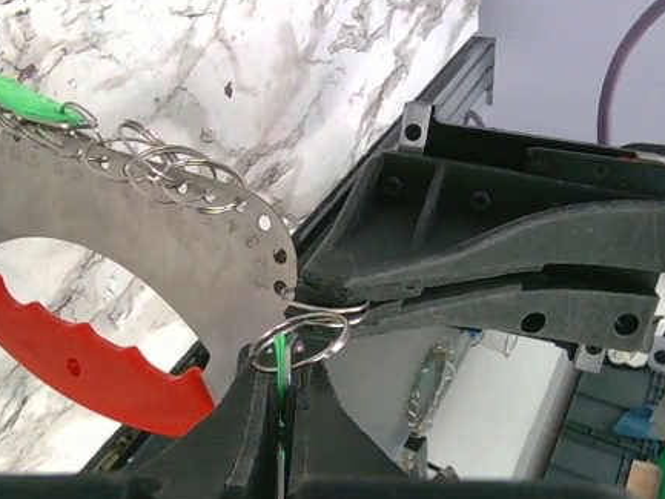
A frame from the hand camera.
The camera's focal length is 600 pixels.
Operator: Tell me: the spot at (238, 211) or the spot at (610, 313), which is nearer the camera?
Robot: spot at (238, 211)
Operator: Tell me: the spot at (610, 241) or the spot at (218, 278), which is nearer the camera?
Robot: spot at (218, 278)
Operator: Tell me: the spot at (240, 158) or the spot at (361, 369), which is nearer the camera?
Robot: spot at (240, 158)
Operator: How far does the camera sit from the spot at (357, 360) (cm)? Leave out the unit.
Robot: 67.5
